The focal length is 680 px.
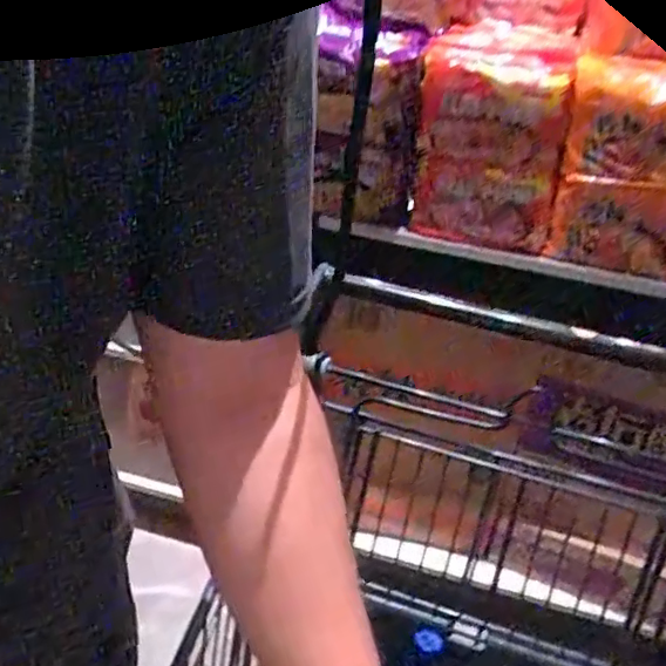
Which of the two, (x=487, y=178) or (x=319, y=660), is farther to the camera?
(x=487, y=178)

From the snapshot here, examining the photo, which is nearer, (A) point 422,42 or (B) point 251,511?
(B) point 251,511

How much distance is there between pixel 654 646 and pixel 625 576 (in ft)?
0.230

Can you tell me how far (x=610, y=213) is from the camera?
39.78 inches

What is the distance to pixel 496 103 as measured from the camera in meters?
0.938

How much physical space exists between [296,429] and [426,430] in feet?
1.051

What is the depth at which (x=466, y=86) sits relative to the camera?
957 millimetres

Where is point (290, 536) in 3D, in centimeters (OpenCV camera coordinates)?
(-2.3, 11.0, 36.9)

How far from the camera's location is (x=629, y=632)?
72.7 cm

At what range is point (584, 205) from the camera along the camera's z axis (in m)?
1.015

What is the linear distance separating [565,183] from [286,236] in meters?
0.773

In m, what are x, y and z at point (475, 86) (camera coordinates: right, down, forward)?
(0.198, -0.343, 0.949)

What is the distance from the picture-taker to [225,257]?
38.2cm

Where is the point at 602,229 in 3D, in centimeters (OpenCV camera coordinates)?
(40.7, -15.7, 103.2)

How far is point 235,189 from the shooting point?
386 mm

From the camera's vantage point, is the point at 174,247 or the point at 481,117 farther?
the point at 481,117

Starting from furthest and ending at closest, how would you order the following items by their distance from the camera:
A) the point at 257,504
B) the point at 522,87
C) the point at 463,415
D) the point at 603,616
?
the point at 522,87 > the point at 603,616 > the point at 463,415 > the point at 257,504

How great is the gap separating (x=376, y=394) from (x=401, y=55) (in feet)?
1.731

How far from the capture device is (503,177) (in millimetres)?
984

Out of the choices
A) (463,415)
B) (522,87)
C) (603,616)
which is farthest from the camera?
(522,87)

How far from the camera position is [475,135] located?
0.968 meters

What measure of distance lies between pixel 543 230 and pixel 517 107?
19.6cm

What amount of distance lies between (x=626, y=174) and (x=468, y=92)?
0.798 feet
